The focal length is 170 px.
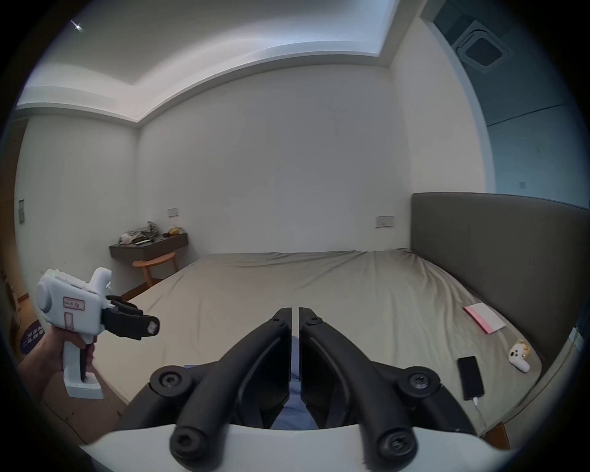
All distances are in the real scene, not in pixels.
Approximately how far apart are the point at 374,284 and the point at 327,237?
0.68 m

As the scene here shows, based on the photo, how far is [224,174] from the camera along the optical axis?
1.52 metres

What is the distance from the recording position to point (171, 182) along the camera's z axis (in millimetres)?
1627

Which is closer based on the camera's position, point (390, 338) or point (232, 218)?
point (390, 338)

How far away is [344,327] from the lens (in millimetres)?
591

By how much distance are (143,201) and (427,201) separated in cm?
310.4

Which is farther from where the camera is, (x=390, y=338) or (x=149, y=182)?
(x=149, y=182)

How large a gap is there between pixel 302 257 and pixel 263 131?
117.2 cm

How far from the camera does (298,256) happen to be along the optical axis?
1.47 metres

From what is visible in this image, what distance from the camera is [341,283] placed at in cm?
94.0

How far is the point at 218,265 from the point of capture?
1346 mm

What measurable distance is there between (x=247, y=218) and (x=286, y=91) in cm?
128.2

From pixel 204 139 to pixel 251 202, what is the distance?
88.8 centimetres

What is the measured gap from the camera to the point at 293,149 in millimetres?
1383

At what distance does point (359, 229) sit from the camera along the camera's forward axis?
4.721 feet

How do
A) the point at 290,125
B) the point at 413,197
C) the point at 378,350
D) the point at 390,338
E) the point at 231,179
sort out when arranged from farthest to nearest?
the point at 231,179 → the point at 290,125 → the point at 413,197 → the point at 390,338 → the point at 378,350

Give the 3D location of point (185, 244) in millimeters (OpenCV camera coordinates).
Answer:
(-1208, 91, 1674)

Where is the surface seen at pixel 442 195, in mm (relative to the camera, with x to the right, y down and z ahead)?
(934, -262, 834)

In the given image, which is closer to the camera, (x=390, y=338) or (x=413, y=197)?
(x=390, y=338)

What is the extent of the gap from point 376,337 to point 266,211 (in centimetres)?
129.3

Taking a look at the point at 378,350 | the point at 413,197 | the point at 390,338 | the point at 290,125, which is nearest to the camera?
the point at 378,350

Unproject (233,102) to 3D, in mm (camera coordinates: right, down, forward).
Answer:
(-620, -1351, 1352)

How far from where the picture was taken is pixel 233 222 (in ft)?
5.26
